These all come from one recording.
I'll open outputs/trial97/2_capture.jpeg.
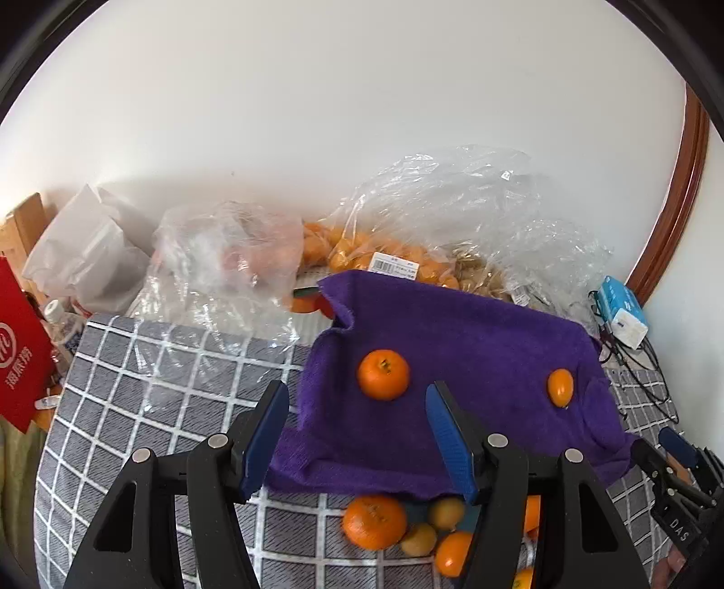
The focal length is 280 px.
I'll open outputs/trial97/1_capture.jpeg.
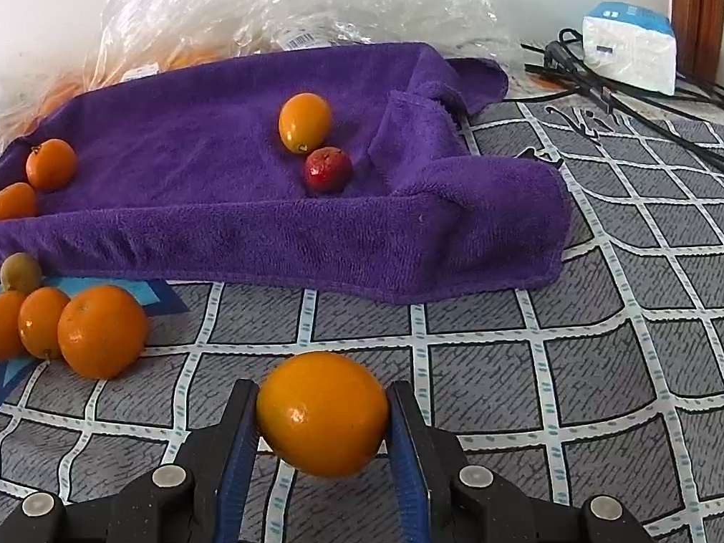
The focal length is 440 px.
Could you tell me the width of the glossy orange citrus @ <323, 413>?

3.4 cm

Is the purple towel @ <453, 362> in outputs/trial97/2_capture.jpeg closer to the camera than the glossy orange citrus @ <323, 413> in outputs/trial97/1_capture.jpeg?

no

